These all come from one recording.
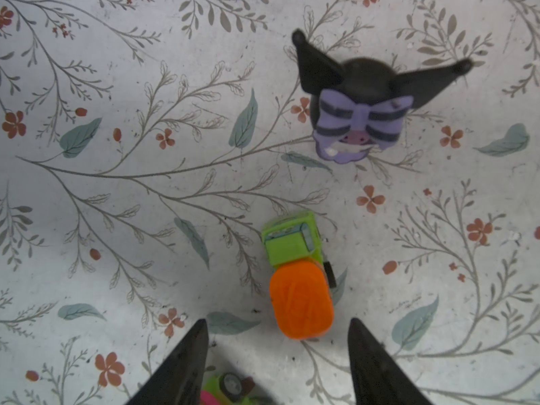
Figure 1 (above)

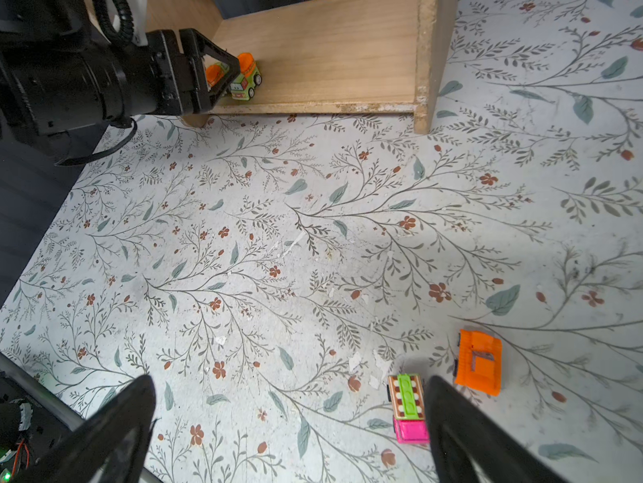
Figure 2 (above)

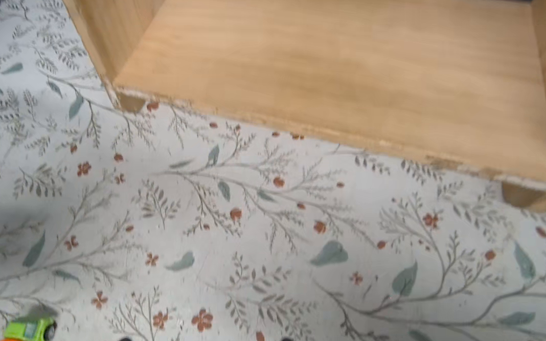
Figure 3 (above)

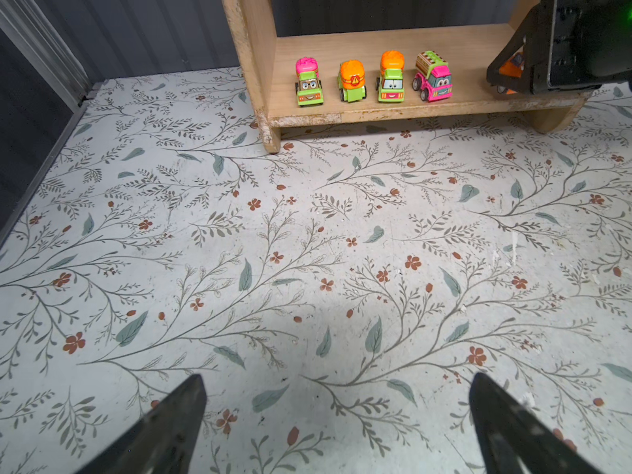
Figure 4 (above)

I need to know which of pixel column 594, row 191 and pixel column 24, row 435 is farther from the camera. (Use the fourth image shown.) Pixel column 594, row 191
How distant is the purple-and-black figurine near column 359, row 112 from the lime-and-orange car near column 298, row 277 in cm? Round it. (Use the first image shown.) ~6 cm
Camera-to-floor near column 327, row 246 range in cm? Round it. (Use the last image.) ~29 cm
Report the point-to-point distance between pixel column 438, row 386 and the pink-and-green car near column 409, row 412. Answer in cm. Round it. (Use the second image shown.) ~15 cm
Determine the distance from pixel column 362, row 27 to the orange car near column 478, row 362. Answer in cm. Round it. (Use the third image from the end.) ~37 cm
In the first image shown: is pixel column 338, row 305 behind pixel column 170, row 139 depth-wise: No
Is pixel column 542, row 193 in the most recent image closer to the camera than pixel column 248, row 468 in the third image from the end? No
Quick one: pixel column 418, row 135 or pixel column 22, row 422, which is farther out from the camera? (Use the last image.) Pixel column 418, row 135
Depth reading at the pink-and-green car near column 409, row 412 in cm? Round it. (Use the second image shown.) ~22 cm
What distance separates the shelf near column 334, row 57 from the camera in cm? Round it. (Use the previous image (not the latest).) ~34 cm
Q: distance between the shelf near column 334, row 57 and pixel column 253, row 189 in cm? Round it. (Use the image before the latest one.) ~14 cm
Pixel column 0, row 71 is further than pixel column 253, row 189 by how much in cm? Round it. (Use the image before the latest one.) ~6 cm
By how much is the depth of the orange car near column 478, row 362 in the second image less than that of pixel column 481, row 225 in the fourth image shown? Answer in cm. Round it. 7 cm
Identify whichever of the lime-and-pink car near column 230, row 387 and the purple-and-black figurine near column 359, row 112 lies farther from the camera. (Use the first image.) The lime-and-pink car
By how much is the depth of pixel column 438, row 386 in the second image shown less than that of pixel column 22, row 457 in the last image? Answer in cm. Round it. 13 cm
